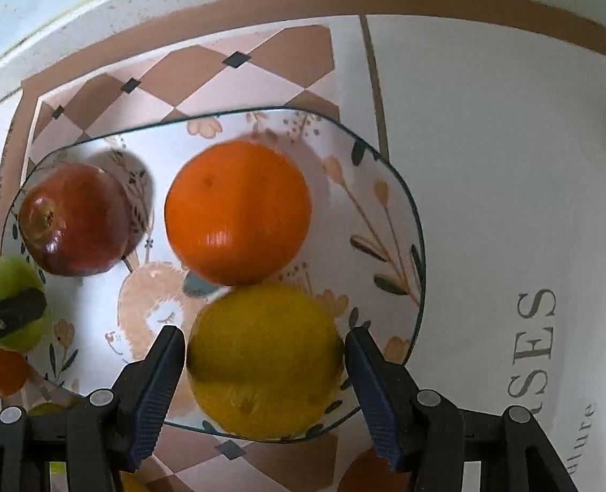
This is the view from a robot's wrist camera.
Q1. I'm trying to figure out if the spot at (x=15, y=162) or the spot at (x=495, y=358) is closer to the camera. Which? Tell me briefly.
A1. The spot at (x=495, y=358) is closest.

Q2. Give the depth of the spot at (x=506, y=63) relative to the camera. [metres] No need to be exact. Tell me briefly.
A2. It's about 0.16 m away.

Q3. How far does the spot at (x=466, y=58) lie from the point of view of this shot, in metres? No need to be exact. Tell me briefly.
A3. The camera is 0.16 m from the spot at (x=466, y=58).

Q4. Find the distance between the spot at (x=419, y=132) and the camera. [metres] No need to be exact. Tell me briefly.
A4. 0.17 m or so.

Q5. What distance separates the spot at (x=307, y=460) from the camera, in metres? No need to be exact. Tell me briefly.
A5. It's roughly 0.16 m from the lens.

